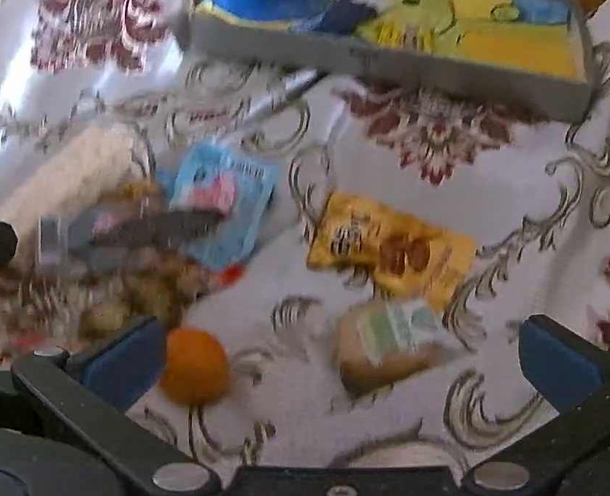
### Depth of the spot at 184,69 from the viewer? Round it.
19 in.

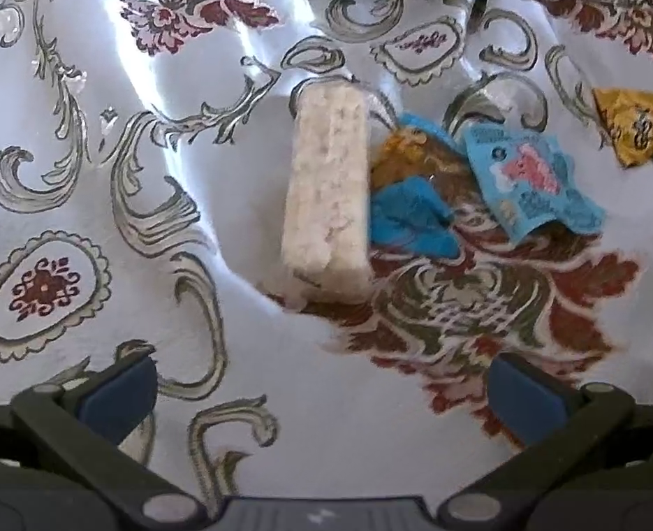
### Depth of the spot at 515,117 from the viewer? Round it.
11 in.

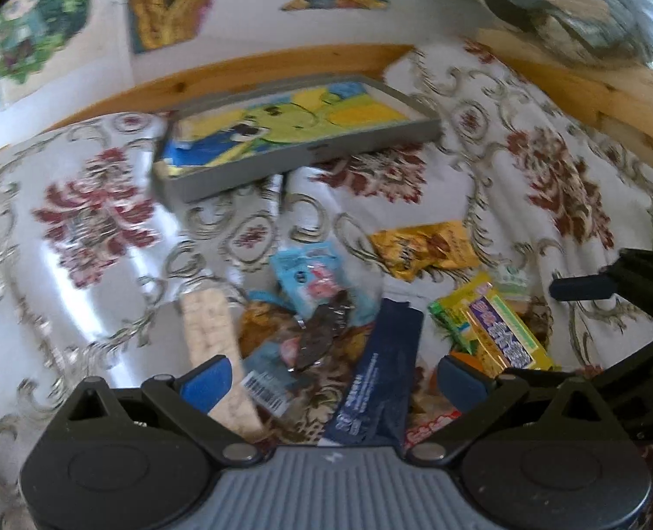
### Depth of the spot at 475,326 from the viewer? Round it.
9 in.

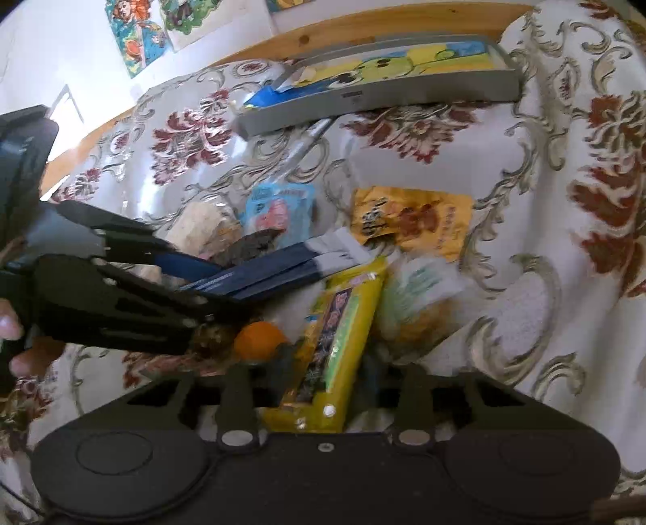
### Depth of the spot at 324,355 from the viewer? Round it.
6 in.

